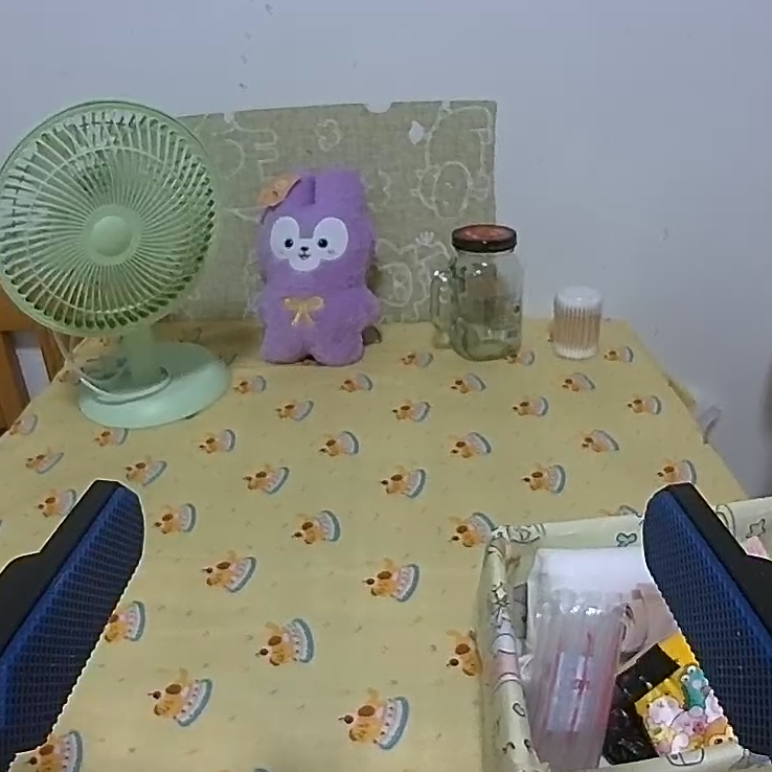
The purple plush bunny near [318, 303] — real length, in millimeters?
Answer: I'd guess 222 millimeters.
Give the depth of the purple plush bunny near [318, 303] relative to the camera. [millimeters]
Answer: Depth: 701 millimeters.
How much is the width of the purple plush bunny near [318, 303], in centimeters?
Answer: I'd estimate 12.3 centimeters.
